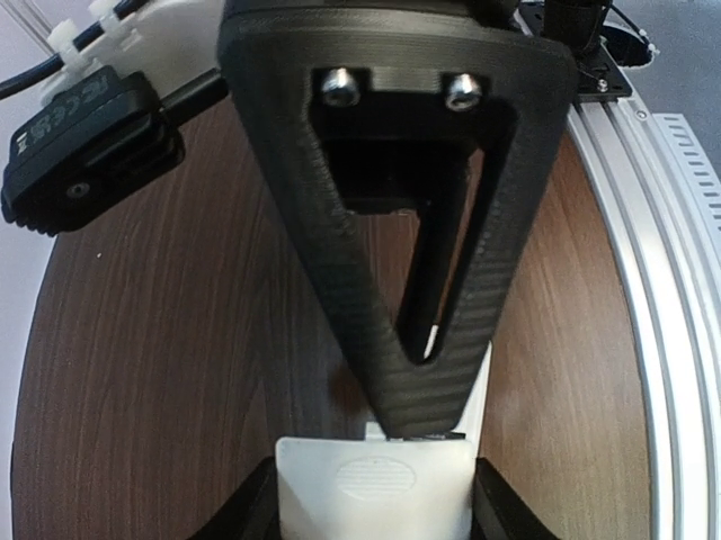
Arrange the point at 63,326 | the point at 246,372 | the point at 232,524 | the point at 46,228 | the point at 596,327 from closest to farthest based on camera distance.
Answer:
the point at 232,524, the point at 46,228, the point at 596,327, the point at 246,372, the point at 63,326

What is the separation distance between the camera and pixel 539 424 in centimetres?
21.0

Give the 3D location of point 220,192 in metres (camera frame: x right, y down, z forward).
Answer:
(-0.155, -0.092, 0.366)

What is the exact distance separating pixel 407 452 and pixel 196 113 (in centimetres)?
10.4

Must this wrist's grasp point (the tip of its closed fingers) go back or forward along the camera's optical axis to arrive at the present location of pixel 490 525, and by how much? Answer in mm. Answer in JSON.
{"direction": "back", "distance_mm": 23}

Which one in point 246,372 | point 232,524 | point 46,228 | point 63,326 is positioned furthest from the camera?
point 63,326

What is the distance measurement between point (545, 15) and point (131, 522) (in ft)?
2.076

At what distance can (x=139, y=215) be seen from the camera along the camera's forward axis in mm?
399

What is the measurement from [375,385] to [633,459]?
22.5cm

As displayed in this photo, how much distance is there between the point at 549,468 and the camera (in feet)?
0.649

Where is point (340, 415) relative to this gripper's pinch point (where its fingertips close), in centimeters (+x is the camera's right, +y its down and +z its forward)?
(-2.1, 3.8, 15.3)

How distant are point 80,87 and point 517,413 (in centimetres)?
25.8

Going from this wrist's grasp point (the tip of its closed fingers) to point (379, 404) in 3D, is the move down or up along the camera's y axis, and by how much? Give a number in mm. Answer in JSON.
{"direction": "up", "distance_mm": 31}

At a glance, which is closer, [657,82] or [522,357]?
[522,357]

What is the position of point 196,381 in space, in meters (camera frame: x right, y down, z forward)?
(-0.145, 0.084, 0.287)

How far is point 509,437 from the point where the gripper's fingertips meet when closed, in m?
0.154

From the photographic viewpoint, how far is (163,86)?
0.084 m

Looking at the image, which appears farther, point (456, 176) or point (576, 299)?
point (576, 299)

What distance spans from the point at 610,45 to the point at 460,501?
47.1 cm

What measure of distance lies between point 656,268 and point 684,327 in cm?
4.9

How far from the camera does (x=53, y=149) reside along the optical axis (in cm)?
6.4

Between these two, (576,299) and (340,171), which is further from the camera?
(576,299)

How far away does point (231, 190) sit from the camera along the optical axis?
362 millimetres

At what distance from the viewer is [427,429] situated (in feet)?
0.221

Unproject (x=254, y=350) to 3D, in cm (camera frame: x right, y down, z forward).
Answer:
(-9.0, 5.4, 28.4)

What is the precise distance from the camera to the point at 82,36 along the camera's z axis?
62 mm

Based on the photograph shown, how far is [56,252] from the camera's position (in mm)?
441
